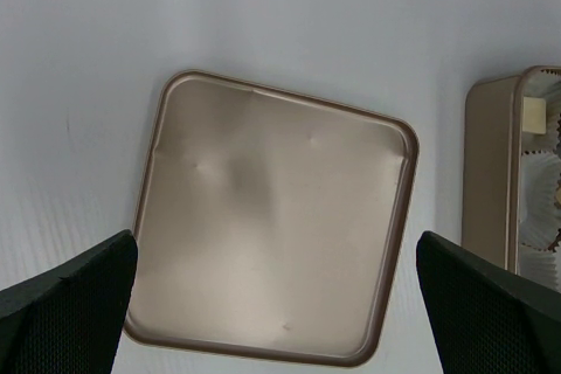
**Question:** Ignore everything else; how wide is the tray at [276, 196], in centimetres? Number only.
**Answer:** 19.0

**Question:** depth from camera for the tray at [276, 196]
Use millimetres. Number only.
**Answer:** 324

